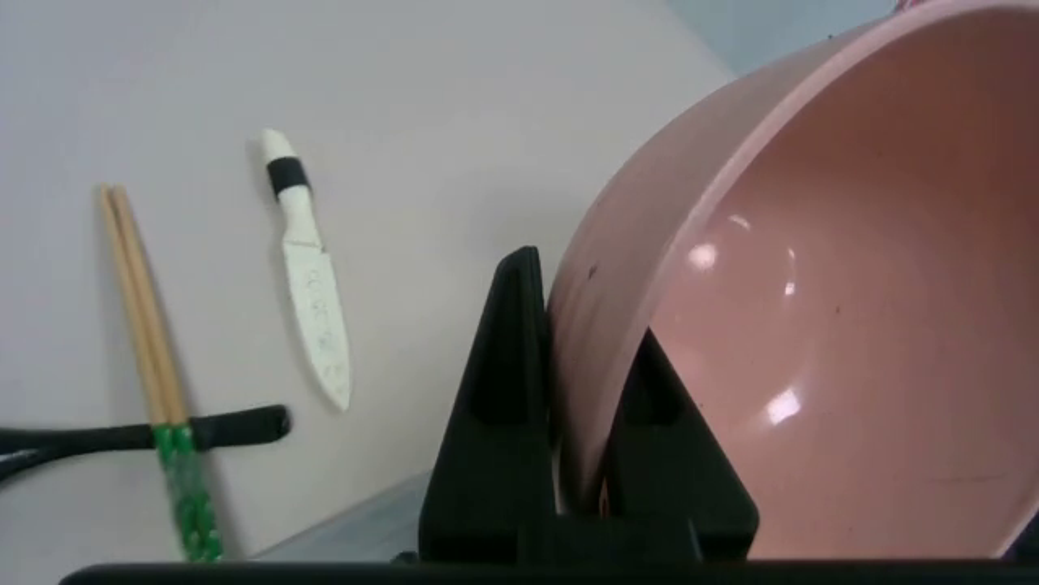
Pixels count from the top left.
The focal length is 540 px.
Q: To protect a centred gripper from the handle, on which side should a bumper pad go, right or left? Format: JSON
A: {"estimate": "left"}
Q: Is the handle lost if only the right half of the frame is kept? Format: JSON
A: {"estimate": "yes"}
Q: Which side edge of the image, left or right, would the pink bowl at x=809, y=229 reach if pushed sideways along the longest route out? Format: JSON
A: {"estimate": "left"}
